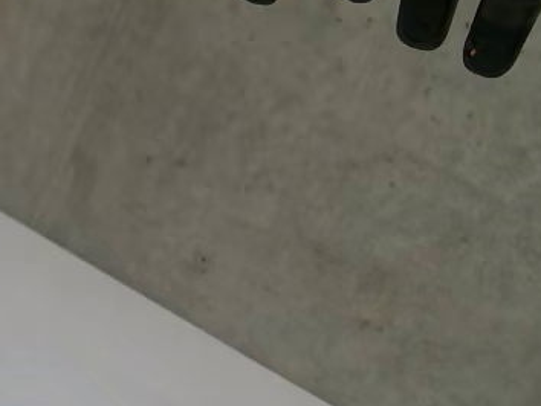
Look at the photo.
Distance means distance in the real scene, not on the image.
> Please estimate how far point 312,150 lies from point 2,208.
~39.6 cm.
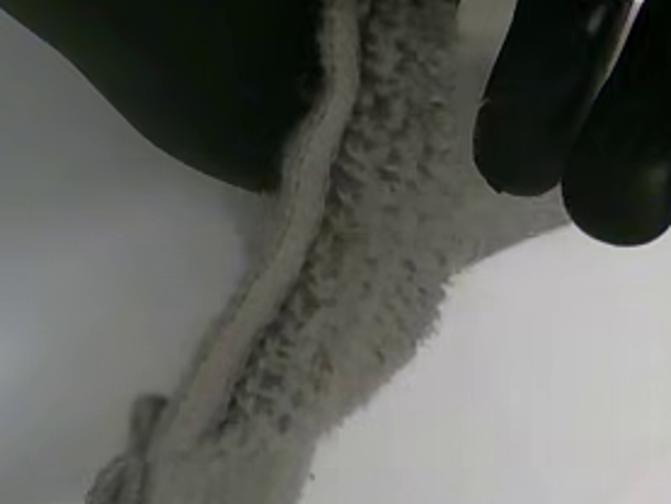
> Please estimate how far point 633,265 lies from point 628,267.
~0.4 cm.
